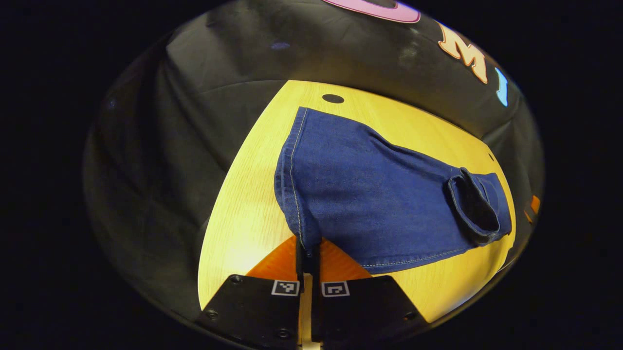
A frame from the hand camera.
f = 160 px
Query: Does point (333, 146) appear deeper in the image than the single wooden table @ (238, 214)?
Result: Yep
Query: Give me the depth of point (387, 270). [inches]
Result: 4.7 inches
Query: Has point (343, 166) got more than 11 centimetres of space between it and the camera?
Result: Yep
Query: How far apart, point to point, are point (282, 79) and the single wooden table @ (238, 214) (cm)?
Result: 38.2 centimetres
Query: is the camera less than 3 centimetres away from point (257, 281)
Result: Nope
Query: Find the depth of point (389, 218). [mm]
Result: 155 millimetres
